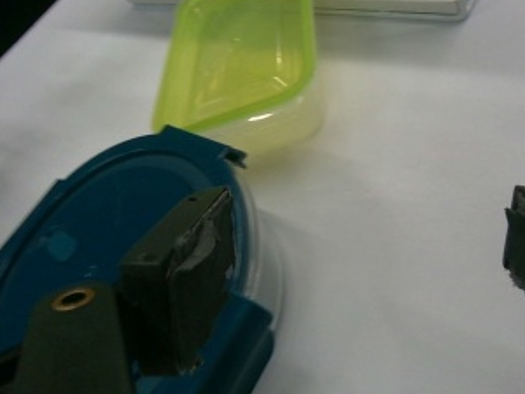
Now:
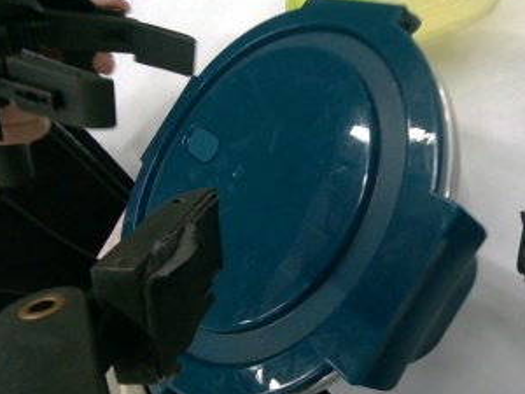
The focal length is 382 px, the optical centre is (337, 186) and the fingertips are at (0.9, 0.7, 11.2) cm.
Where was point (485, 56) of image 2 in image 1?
[310, 168]
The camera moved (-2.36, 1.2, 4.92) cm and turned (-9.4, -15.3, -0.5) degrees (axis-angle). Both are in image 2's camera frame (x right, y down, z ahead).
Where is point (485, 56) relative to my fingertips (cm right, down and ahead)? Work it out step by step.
Match in image 1: (310, 168)
Lens distortion: small
With the camera's turn undone = (310, 168) rotated by (9.4, 15.3, 0.5) degrees = (414, 103)
Disparity in x = 414 − 485 = -71 px
Pixels from centre = 414 − 337 = 77 px
Depth = (focal length × move right − pixels from centre × move ahead) ÷ disparity = (382 × (-2.36) − 77 × 4.92) ÷ (-71) = (-901.52 − 378.84) ÷ (-71) = -1280.36 ÷ (-71) = 18.0 cm
Right of the camera = (x − centre x) × depth ÷ focal length = (485 − 337) × 18.0 ÷ 382 = 7.0 cm
Down from the camera = (y − centre y) × depth ÷ focal length = (56 − 186) × 18.0 ÷ 382 = -6.1 cm
From the fingertips = (right, down, depth) − fingertips = (7.0, -6.1, 18.0) − (0.9, 0.7, 11.2) = (6.1, -6.8, 6.8) cm
Between the fingers? no
